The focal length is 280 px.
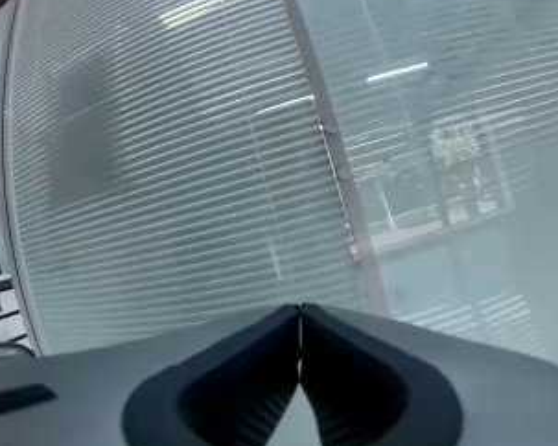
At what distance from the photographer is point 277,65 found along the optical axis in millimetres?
572

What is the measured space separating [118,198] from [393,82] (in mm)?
738

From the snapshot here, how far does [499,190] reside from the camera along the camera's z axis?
0.499 meters

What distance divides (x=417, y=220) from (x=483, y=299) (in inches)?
9.63

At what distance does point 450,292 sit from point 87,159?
0.987 meters

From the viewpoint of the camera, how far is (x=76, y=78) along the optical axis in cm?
69.2

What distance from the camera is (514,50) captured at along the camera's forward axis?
17.57 inches

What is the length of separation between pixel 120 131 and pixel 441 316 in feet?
2.982

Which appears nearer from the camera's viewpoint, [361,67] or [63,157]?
[361,67]

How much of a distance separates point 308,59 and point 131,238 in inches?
24.59

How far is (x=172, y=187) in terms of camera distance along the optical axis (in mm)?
657

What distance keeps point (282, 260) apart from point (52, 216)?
0.732 m

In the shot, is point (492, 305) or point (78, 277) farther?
point (78, 277)

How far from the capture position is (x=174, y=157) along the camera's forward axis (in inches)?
25.59

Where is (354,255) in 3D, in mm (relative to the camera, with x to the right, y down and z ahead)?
(159, 71, 581)

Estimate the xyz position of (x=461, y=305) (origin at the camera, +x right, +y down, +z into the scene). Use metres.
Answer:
(0.394, 0.193, 0.543)

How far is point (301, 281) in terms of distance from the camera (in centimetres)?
61.4

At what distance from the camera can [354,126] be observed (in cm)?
54.7

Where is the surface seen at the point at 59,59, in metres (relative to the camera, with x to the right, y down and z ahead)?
(-0.753, -0.511, 0.702)

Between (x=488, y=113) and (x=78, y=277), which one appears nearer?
(x=488, y=113)

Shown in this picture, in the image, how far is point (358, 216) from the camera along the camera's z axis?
0.566 m
